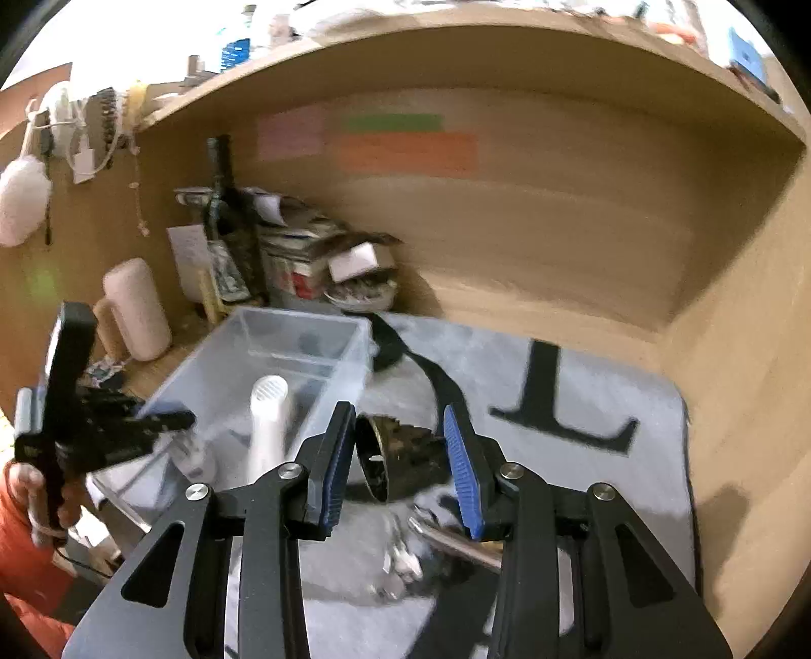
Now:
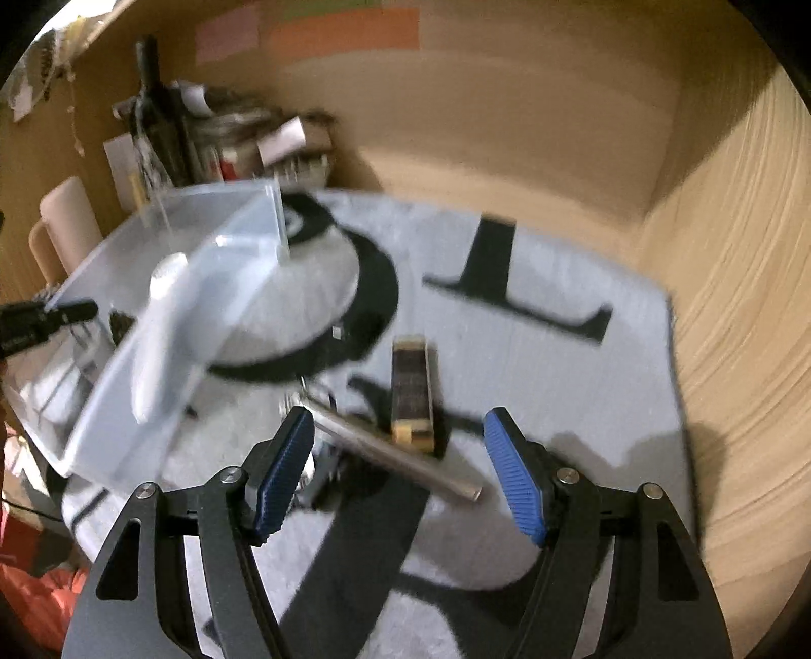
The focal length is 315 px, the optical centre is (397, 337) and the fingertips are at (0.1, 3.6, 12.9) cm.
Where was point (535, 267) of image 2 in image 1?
[577, 388]
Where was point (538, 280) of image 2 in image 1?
[580, 400]
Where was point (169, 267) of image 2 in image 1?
[271, 390]
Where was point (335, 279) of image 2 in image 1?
[416, 409]
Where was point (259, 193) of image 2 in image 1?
[351, 325]
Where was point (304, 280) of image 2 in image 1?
[390, 409]
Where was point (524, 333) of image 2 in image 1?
[569, 451]
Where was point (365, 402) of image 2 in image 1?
[453, 516]
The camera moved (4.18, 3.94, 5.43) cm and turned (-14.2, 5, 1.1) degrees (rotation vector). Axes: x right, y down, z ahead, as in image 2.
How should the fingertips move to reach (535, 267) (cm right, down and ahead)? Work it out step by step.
In image 1: (577, 388)
Lens distortion: too large to triangulate
Estimated depth ≈ 25.6 cm
Right of the camera ≈ 12.3 cm
Down from the camera ≈ -6.2 cm
From the fingertips = (right, down, depth) - fingertips = (12.3, -6.2, 25.6) - (0.1, 3.6, 12.9) = (12.2, -9.8, 12.7) cm
Between the fingers? no
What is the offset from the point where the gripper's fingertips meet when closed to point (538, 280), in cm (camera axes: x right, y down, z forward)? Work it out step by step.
In image 1: (580, 400)
Lens distortion: too large to triangulate
Estimated depth ≈ 24.7 cm
Right of the camera ≈ 12.1 cm
Down from the camera ≈ -4.9 cm
From the fingertips = (right, down, depth) - fingertips = (12.1, -4.9, 24.7) - (0.1, 3.6, 12.9) = (12.0, -8.5, 11.8) cm
Between the fingers? no
